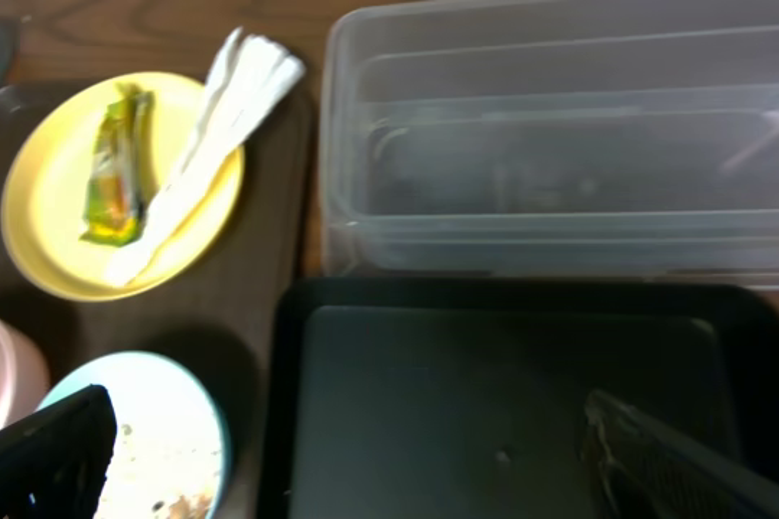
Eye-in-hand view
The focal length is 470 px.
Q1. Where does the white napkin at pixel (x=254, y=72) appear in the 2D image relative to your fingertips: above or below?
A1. above

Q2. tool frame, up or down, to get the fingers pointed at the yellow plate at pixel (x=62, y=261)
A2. down

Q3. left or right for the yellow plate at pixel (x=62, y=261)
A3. left

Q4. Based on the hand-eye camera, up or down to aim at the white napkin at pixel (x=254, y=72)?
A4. up

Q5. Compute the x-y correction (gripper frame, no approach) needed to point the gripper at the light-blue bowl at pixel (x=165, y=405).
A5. left 108 millimetres / down 131 millimetres

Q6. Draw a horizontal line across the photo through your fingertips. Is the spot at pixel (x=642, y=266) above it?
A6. yes

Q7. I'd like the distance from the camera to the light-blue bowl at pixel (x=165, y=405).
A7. approximately 287 millimetres

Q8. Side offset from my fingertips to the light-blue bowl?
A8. left 108 millimetres

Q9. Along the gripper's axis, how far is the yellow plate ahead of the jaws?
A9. approximately 236 millimetres

